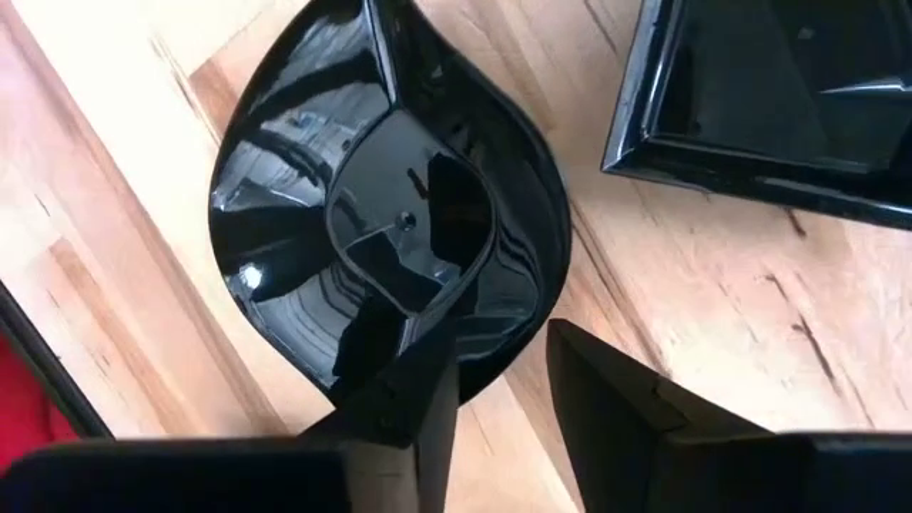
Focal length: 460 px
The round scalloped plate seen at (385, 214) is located 4.0 centimeters from the end effector's fingertips.
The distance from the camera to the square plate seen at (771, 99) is 9.0 centimeters.
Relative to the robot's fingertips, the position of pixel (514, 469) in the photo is lower.
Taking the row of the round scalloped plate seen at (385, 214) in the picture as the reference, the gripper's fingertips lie below it.
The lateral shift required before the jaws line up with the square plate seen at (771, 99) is 5.0 centimeters right.
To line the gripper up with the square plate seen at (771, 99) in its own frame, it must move 5.3 centimeters up.
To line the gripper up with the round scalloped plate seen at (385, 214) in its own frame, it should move 2.8 centimeters left and 2.8 centimeters up.
